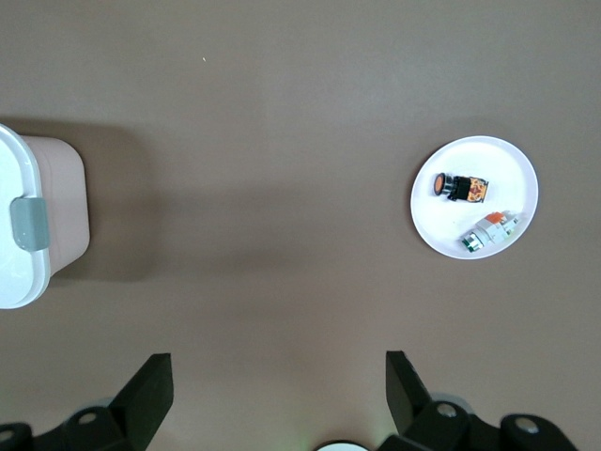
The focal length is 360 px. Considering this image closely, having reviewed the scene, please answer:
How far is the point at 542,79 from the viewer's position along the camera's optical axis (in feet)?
1.661

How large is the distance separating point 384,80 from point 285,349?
1.516ft

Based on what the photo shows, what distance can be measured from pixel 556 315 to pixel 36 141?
32.26 inches

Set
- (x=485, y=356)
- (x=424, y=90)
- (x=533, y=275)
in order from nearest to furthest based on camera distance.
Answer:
(x=424, y=90), (x=533, y=275), (x=485, y=356)

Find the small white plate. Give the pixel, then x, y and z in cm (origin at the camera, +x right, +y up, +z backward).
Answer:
[478, 155], at (25.8, 10.5, -53.0)

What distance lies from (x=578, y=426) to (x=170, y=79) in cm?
89.3

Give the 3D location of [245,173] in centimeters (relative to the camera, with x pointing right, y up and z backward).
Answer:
(-8.8, 8.3, -56.0)

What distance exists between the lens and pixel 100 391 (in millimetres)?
672

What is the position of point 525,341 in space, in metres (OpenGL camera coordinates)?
(0.373, -0.192, -0.603)

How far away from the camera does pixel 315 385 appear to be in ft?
2.114

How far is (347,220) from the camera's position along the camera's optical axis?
1.869 ft

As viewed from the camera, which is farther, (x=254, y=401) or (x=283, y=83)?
(x=254, y=401)

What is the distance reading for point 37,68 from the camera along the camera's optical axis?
537 mm

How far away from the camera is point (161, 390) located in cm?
13.9

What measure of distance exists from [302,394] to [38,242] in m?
0.477

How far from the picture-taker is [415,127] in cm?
53.2

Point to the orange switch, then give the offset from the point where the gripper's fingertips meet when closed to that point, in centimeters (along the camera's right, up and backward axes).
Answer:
[456,186], offset (23.2, 11.8, -35.6)

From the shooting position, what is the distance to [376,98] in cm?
52.4

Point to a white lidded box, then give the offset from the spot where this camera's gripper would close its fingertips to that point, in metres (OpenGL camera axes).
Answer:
[27,226], offset (-0.321, 0.060, -0.270)

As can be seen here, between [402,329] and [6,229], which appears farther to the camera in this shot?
[402,329]
